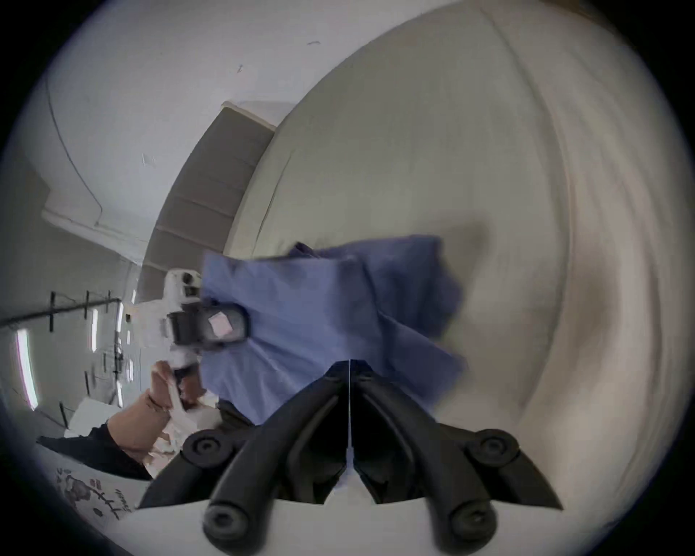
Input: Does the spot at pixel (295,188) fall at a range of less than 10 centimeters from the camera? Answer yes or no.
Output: No.
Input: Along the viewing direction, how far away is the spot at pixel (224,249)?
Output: ~76.8 centimeters.
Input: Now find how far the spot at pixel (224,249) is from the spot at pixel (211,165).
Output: ~44.1 centimeters.
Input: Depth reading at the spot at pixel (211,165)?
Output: ~74.9 centimeters.
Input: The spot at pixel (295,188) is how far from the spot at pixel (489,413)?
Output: ~36.9 centimeters.
